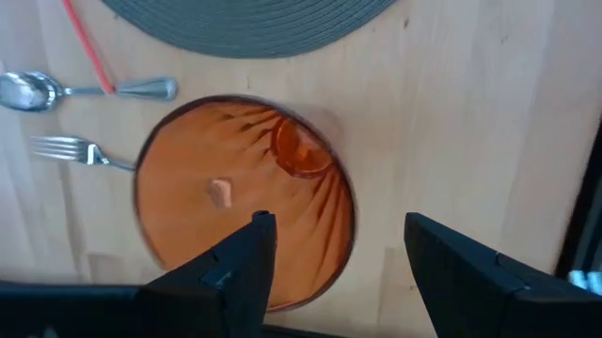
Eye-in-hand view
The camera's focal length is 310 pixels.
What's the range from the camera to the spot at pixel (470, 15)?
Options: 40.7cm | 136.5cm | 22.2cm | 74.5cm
22.2cm
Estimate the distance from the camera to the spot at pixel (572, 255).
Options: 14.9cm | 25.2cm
25.2cm
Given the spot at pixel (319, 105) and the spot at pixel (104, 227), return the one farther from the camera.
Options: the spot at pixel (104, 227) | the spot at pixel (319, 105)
the spot at pixel (104, 227)
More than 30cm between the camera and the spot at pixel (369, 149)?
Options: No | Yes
No
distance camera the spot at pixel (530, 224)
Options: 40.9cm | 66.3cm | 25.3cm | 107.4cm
25.3cm
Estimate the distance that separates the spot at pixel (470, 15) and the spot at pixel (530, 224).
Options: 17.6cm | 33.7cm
17.6cm
